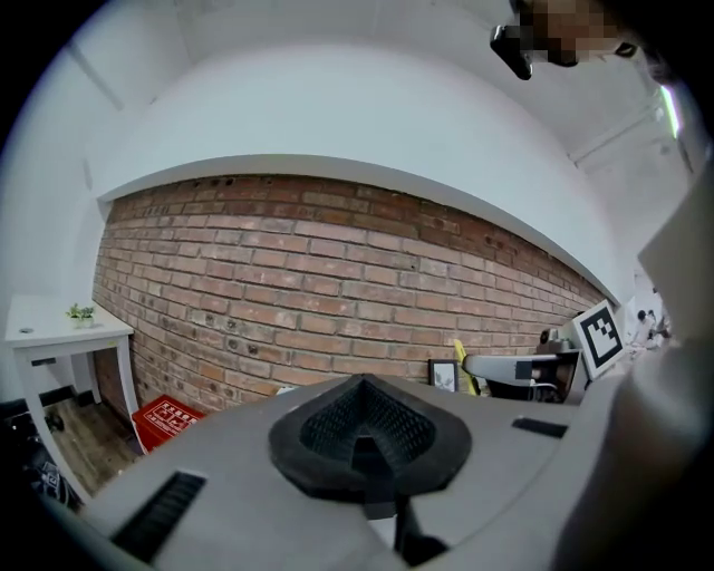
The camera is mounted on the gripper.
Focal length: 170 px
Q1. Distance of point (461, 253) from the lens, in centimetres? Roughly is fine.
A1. About 56 centimetres from the camera.

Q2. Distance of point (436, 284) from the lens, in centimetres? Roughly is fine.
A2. About 54 centimetres from the camera.

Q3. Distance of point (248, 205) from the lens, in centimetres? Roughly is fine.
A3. About 50 centimetres from the camera.

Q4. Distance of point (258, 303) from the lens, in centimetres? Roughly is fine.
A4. About 48 centimetres from the camera.

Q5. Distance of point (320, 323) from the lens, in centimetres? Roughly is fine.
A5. About 49 centimetres from the camera.

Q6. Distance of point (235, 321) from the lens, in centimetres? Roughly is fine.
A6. About 46 centimetres from the camera.

